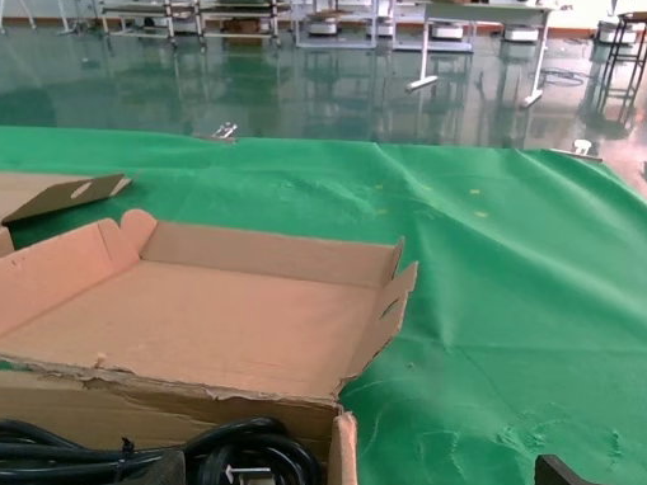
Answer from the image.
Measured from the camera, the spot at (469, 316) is 0.379 meters away.
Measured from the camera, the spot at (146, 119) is 3.261 meters away.
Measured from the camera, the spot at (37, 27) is 5.627 meters away.
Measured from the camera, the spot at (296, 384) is 0.281 meters away.
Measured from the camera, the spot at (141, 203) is 0.564 meters away.
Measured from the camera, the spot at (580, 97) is 3.324 meters away.
